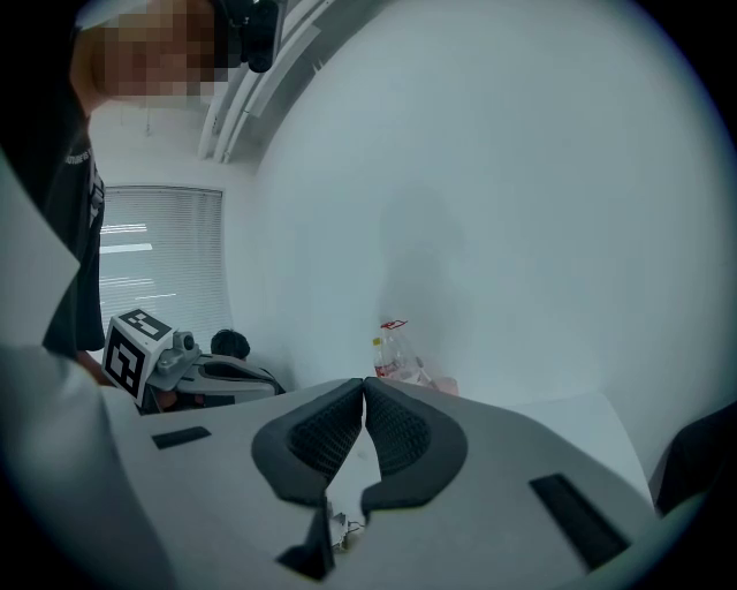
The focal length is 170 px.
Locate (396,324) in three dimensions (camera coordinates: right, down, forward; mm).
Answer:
(85, 96, 501)

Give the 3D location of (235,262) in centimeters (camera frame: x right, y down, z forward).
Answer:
(-99.4, -22.3, 111.6)

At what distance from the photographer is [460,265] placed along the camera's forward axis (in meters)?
0.38

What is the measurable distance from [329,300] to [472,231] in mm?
549

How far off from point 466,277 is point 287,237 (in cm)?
89.3

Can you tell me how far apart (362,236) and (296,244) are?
0.45 meters

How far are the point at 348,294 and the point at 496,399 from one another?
55.2 centimetres

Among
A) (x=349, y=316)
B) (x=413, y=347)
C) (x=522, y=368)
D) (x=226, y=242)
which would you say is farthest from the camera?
(x=226, y=242)

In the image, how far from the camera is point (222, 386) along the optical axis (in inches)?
5.14

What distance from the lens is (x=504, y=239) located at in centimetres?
30.6

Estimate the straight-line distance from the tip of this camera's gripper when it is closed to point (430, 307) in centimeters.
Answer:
37.0

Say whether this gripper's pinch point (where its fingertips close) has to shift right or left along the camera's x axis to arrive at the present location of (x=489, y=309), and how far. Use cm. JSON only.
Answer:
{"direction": "right", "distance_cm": 28.2}

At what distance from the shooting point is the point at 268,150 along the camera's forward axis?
1.09m

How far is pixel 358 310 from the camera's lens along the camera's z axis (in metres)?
0.60

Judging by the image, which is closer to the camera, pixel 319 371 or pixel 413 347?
pixel 413 347

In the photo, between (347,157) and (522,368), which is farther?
(347,157)

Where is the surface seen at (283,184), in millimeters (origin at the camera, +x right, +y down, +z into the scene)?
(-506, -646, 895)

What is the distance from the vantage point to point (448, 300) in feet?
1.32

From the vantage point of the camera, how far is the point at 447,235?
0.39m

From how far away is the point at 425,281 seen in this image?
0.44m

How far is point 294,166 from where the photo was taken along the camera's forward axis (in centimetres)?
81.2

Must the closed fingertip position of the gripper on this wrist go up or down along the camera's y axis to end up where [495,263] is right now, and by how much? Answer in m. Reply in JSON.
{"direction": "up", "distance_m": 0.115}

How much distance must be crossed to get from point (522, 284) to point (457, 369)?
0.846ft

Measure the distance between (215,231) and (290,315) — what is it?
94.5 centimetres

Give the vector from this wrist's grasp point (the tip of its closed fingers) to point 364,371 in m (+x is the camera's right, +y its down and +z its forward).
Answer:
(-0.005, 0.244, 0.506)

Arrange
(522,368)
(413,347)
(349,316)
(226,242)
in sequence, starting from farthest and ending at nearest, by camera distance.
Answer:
(226,242) > (349,316) > (413,347) > (522,368)
